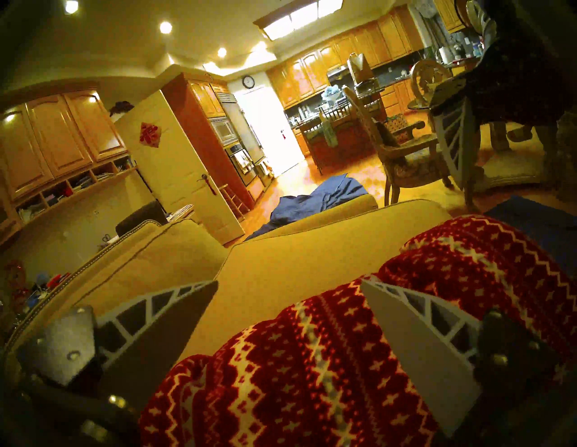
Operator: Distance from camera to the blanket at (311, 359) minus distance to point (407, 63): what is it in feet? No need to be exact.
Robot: -13 ft
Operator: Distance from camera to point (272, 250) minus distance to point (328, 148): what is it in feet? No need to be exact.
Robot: -10 ft
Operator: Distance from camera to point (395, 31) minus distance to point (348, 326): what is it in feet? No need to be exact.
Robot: 12 ft
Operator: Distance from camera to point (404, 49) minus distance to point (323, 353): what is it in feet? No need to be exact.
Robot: 13 ft
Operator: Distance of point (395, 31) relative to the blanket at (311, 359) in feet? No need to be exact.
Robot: 20 ft
